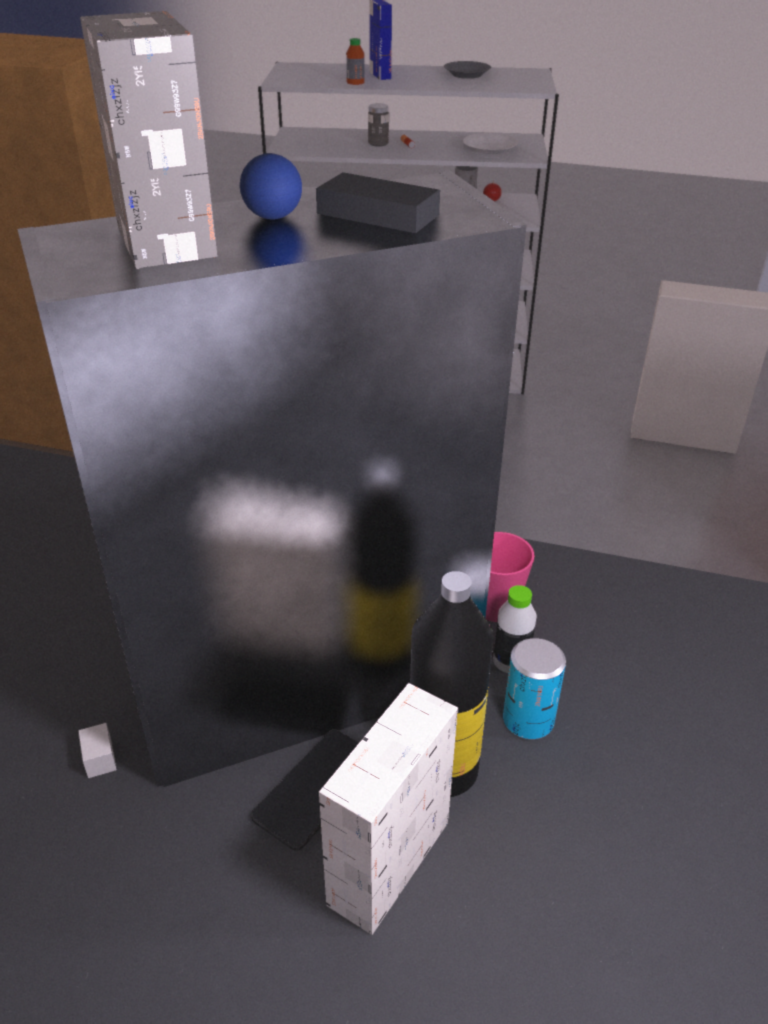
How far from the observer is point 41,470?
5.271 ft

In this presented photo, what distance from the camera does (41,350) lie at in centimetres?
263.2

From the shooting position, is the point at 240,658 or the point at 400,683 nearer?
the point at 240,658

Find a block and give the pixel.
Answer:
(97, 750)

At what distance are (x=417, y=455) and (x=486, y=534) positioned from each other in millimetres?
164

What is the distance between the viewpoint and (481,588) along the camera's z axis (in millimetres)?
1113

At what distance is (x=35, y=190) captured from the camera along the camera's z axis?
231.7 centimetres

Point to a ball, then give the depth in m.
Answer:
(270, 186), 0.806 m

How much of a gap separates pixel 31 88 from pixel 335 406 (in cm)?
175.0

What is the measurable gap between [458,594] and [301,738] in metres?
0.35

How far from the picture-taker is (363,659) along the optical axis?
1.10 meters

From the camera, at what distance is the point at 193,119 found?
0.71m

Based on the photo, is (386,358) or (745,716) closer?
(386,358)

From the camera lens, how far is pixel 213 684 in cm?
103.0

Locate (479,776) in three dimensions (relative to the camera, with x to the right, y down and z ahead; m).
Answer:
(0.117, 0.323, 1.115)

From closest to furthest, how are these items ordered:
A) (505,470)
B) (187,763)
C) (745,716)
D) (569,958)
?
1. (569,958)
2. (187,763)
3. (745,716)
4. (505,470)

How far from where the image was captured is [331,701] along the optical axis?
44.42 inches

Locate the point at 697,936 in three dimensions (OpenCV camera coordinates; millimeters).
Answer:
(330, 447, 961)

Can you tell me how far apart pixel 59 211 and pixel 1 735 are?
63.54 inches
